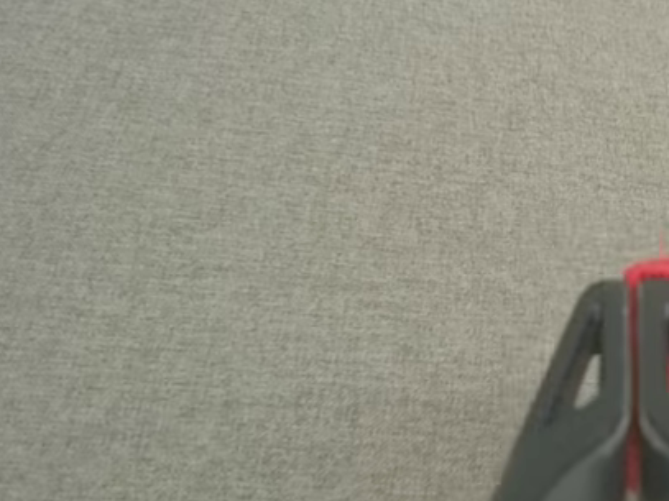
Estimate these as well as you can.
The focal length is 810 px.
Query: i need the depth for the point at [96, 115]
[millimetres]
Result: 242 mm
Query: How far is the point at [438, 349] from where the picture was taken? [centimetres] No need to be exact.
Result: 20 cm
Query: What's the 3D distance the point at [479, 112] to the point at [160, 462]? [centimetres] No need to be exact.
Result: 13 cm
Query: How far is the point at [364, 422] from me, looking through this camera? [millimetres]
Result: 187 mm
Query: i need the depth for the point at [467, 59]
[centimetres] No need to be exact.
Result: 25 cm
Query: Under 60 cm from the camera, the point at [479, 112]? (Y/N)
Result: Y
